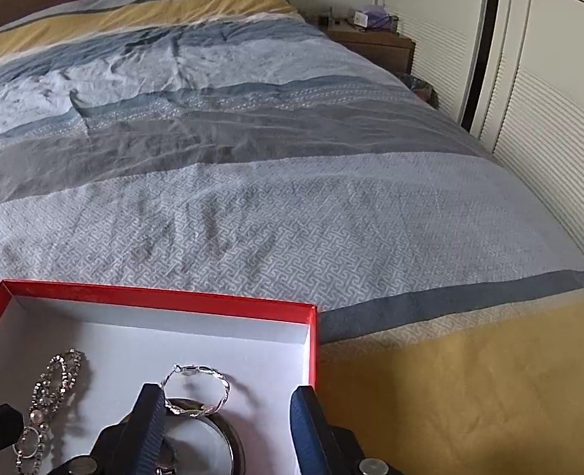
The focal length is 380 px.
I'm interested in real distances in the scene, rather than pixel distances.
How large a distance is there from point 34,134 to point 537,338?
0.619m

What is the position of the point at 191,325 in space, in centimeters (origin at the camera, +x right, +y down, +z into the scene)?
(-5.9, 5.2, 21.5)

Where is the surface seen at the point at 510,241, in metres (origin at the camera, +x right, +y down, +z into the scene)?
(0.205, -0.004, 0.312)

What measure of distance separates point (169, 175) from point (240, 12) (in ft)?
3.440

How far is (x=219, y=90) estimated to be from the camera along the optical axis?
0.536m

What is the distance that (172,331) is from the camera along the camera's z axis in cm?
21.9

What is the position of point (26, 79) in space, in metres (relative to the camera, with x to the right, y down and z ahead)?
(-0.598, -0.412, 0.686)

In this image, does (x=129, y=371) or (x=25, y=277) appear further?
(x=25, y=277)

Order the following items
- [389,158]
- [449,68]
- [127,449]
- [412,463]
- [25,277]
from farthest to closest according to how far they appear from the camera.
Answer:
[449,68] > [389,158] > [25,277] > [412,463] > [127,449]

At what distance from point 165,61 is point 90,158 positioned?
1.353ft

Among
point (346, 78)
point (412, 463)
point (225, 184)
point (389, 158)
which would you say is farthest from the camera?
point (346, 78)

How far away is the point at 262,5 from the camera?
114.6 cm

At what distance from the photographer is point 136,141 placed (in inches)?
15.47

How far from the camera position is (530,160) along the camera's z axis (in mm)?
1024

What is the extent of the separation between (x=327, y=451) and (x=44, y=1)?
190.3cm

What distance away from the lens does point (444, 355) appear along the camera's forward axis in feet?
0.707

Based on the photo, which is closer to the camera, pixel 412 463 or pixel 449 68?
pixel 412 463

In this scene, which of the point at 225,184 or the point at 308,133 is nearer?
the point at 225,184

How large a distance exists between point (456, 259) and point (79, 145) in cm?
41.6

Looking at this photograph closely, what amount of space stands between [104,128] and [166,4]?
988 millimetres

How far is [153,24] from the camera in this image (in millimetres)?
1043

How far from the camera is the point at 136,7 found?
1.089 m

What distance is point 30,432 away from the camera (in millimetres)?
158
